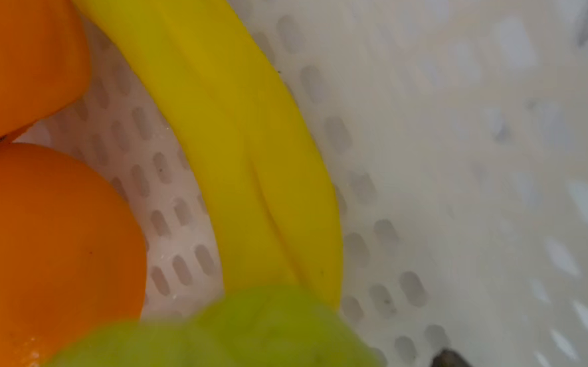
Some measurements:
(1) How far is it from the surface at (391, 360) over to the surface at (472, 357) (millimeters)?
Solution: About 22mm.
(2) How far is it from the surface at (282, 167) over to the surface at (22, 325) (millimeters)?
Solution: About 72mm.
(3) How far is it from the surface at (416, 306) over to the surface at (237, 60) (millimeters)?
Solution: About 83mm.
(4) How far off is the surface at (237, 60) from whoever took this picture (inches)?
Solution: About 4.3in.
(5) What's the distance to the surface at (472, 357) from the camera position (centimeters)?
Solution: About 13.8cm.
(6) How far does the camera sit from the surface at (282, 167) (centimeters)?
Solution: About 11.3cm.
